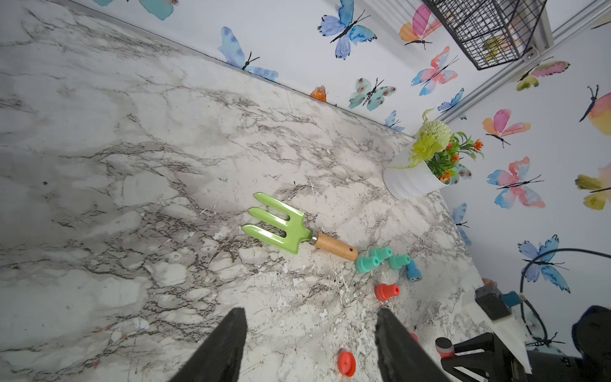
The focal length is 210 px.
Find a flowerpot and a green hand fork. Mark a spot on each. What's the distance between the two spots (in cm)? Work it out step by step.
Flowerpot: pixel (408, 182), depth ≈ 50.5 cm
Green hand fork: pixel (298, 234), depth ≈ 33.4 cm
Difference across the image ≈ 26.6 cm
Depth difference = 50.5 − 33.4 = 17.1 cm
Straight-line distance = √(difference across the image² + depth difference²) = √(26.6² + 17.1²) = 31.6 cm
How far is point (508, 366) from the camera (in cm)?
27.4
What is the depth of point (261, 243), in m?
0.30
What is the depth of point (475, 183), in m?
0.75
